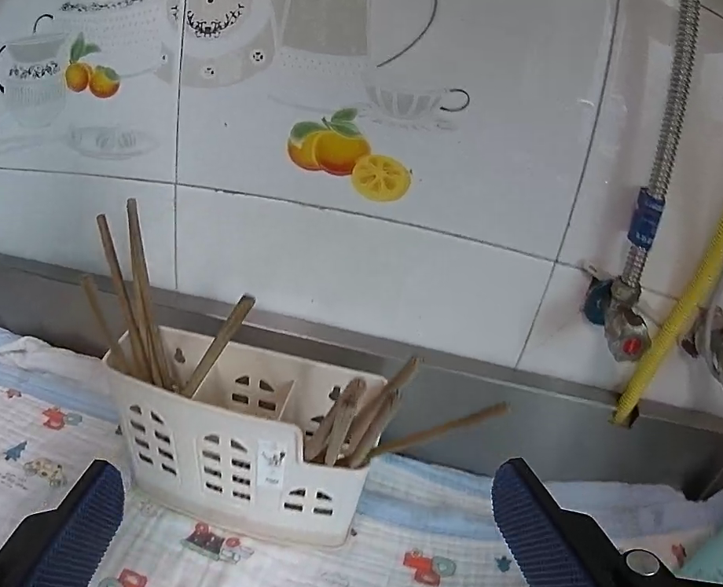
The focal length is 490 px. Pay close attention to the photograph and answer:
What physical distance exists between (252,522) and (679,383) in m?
0.424

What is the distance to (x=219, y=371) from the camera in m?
0.349

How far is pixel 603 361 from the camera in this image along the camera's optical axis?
411 millimetres

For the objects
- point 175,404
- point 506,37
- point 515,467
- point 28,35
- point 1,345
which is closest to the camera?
point 515,467

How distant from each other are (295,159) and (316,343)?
0.158m

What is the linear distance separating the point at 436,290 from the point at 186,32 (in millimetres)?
300

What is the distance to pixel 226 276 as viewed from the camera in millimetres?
431

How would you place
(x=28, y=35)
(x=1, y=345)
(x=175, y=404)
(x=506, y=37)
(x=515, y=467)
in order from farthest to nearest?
(x=1, y=345), (x=28, y=35), (x=506, y=37), (x=175, y=404), (x=515, y=467)

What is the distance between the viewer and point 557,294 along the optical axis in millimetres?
392

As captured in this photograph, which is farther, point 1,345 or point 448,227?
point 1,345

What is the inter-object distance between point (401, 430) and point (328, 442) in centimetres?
16.8

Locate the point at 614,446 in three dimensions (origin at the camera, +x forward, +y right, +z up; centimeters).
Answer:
(42.0, 25.7, -14.5)

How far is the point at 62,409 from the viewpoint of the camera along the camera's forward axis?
0.415 metres

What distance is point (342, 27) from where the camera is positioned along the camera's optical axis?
0.322 meters

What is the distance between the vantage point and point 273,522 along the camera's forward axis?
1.111 feet

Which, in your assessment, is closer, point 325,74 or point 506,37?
point 506,37

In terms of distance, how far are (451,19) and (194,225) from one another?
27.8 centimetres

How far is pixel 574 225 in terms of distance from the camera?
36.3 cm

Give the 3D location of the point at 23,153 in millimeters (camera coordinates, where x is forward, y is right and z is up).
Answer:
(397, -342, 154)

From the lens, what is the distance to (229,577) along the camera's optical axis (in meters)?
0.309

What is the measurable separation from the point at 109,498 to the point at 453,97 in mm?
335

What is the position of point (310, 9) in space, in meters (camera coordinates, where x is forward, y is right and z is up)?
(0.318, -0.032, 0.215)
